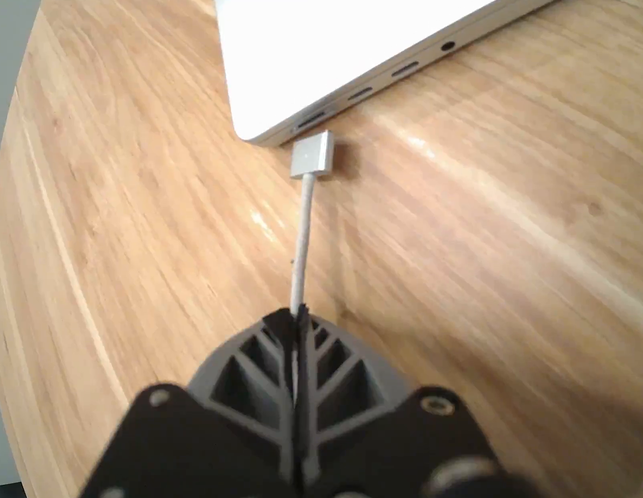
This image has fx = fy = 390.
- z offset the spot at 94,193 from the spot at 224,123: 7.6 centimetres
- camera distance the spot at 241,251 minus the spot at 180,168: -2.6 centimetres
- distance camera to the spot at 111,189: 22.1 centimetres
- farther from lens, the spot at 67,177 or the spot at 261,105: the spot at 67,177
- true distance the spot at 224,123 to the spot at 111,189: 10.6 centimetres
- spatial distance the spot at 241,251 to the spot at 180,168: 6.0 centimetres
